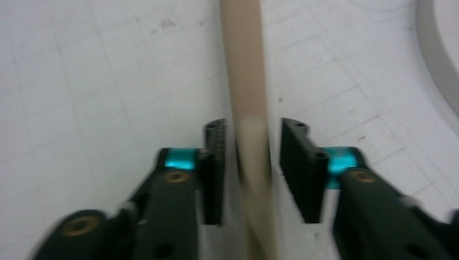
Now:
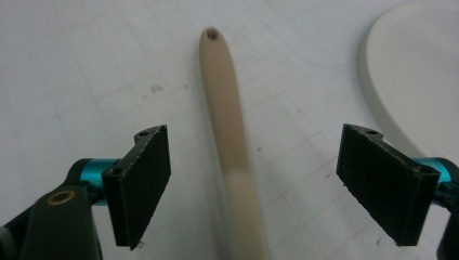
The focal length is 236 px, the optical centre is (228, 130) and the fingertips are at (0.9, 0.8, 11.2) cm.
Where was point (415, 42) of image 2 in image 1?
out of view
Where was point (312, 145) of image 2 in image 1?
[346, 101]
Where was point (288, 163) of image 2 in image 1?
[314, 118]
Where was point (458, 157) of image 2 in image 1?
out of view
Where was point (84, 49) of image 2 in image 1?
out of view
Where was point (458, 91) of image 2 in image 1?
out of view
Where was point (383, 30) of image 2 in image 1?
out of view
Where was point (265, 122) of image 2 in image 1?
[291, 70]
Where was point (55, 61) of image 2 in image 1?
out of view
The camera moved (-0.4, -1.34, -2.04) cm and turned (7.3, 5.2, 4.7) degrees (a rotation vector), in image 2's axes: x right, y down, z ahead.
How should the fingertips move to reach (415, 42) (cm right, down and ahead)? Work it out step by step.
In image 1: out of view, so can't triangulate
Depth ≈ 18.8 cm
Right of the camera ≈ 15.1 cm
Down from the camera ≈ -7.1 cm
From the fingertips = (right, down, depth) − fingertips = (15.1, -7.1, 18.8) − (0.9, 0.8, 11.2) = (14.2, -7.9, 7.6) cm
Is that point where the fingertips would close? no
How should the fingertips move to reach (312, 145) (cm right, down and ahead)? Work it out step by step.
In image 1: (346, 101)
Lens distortion: small
Without the rotation = (346, 101) rotated by (-7.3, -5.2, -4.7) degrees = (318, 124)
Parallax in y = 124 − 145 = -21 px
Pixels from centre = 124 − 130 = -6 px
Depth = (focal length × move down − pixels from centre × move ahead) / parallax = (236 × (-1.34) − (-6) × (-2.04)) / (-21) = (-316.24 − 12.24) / (-21) = -328.48 / (-21) = 15.6 cm
Right of the camera = (x − centre x) × depth / focal length = (312 − 228) × 15.6 / 236 = 5.6 cm
Down from the camera = (y − centre y) × depth / focal length = (145 − 130) × 15.6 / 236 = 1.0 cm
From the fingertips = (right, down, depth) − fingertips = (5.6, 1.0, 15.6) − (0.9, 0.8, 11.2) = (4.7, 0.2, 4.4) cm
Is that point where the fingertips would close? no
